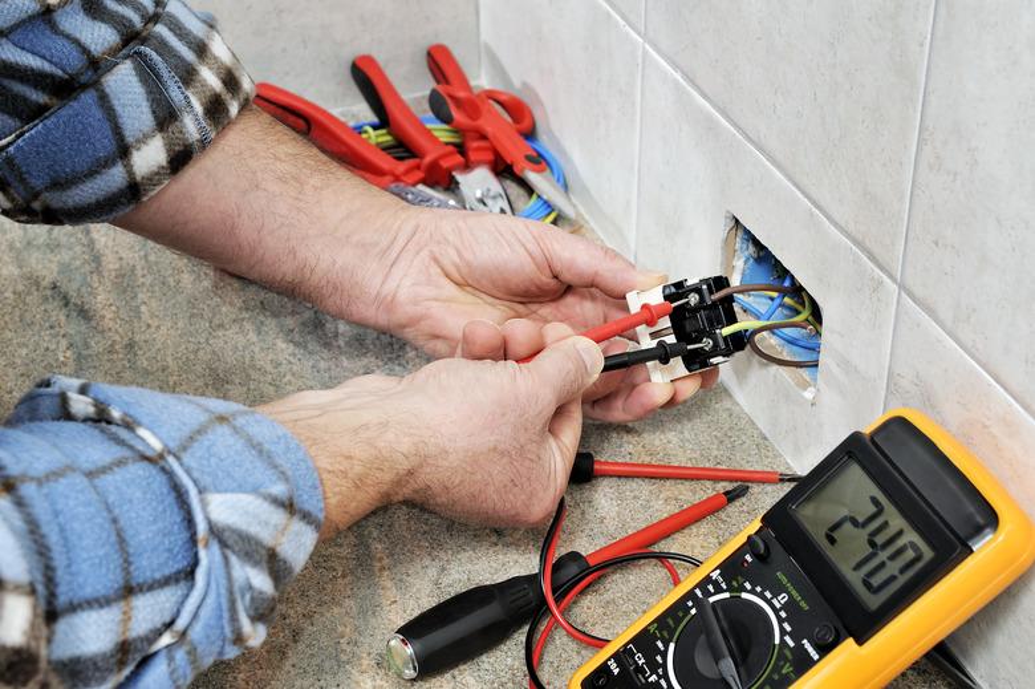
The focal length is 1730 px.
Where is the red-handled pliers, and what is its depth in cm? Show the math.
Location: (348, 146)
Edges: (258, 88), (454, 205)
Apparent span = sqrt((454 - 258)^2 + (205 - 88)^2) = 228 px
Actual span ≈ 14.8 cm
Depth = focal length * actual span / apparent span = 1730 * 14.8 / 228 = 112.3 cm
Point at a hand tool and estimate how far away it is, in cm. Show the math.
Location: (512, 600)
Edges: (390, 661), (746, 486)
Apparent span = sqrt((746 - 390)^2 + (661 - 486)^2) = 397 px
Actual span ≈ 19.0 cm
Depth = focal length * actual span / apparent span = 1730 * 19.0 / 397 = 82.8 cm
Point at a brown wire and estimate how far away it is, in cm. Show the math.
Location: (755, 290)
Edges: (711, 295), (800, 287)
Apparent span = sqrt((800 - 711)^2 + (295 - 287)^2) = 89 px
Actual span ≈ 4.5 cm
Depth = focal length * actual span / apparent span = 1730 * 4.5 / 89 = 87.5 cm
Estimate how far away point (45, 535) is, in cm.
69.3
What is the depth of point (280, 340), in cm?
101.3
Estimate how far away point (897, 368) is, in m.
0.801
